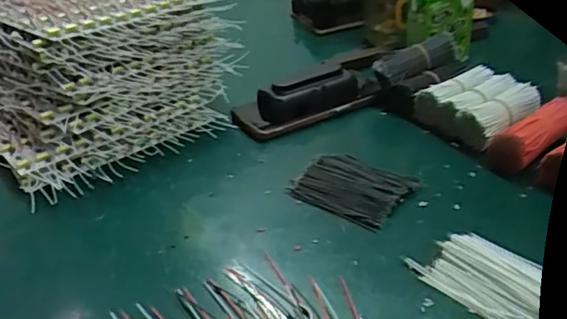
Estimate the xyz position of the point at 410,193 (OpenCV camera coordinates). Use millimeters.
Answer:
(101, 27, 423)

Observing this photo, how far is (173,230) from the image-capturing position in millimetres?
420

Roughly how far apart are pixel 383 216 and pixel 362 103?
0.605ft

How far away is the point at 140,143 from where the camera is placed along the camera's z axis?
1.723 ft

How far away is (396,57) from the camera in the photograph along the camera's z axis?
547 mm

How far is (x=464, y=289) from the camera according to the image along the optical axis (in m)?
0.33

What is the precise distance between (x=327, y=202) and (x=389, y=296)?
106mm

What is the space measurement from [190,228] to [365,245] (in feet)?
0.45

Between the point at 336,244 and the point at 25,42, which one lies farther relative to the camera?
the point at 25,42

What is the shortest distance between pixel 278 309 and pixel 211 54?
1.073 feet

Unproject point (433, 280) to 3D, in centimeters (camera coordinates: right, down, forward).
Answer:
(9.7, 7.9, 34.5)

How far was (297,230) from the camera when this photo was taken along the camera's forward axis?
1.321 feet

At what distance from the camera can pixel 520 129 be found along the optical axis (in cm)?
43.8

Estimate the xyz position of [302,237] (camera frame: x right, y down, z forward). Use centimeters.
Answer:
(1.4, 5.8, 39.7)

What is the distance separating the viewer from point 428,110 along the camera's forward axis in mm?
511

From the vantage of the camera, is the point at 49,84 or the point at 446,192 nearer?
the point at 446,192

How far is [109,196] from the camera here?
0.47 metres

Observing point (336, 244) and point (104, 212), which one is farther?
point (104, 212)

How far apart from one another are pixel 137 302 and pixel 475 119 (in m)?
0.32

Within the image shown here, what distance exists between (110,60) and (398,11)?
36.0 cm

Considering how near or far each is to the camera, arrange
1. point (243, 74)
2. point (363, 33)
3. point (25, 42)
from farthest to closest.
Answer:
point (363, 33) > point (243, 74) > point (25, 42)

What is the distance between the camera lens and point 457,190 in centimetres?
42.7

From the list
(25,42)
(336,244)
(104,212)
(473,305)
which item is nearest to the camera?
(473,305)
